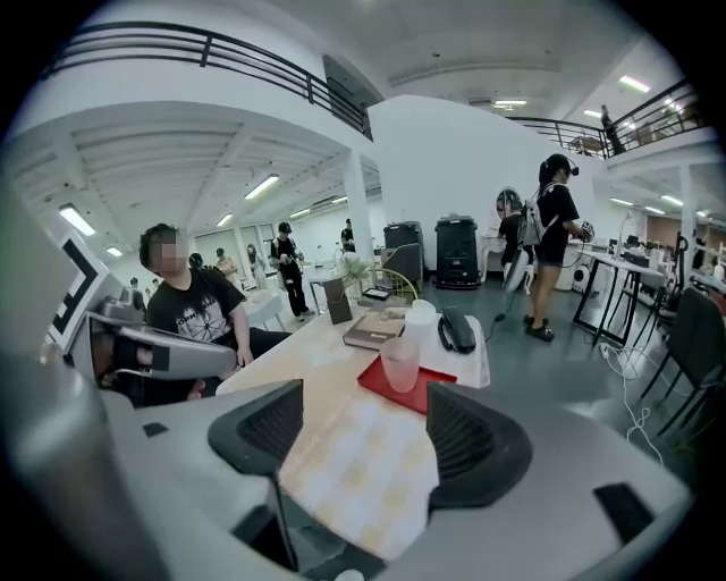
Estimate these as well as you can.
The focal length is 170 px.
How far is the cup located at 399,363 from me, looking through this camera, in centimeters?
I'd say 29.7cm.
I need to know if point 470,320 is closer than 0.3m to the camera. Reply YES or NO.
NO
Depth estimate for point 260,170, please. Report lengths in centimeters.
Around 239.0cm.
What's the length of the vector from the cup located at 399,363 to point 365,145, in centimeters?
Straight line: 360.2cm.
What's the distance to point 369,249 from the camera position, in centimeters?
About 275.2cm from the camera.
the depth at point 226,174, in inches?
About 78.8in from the camera.
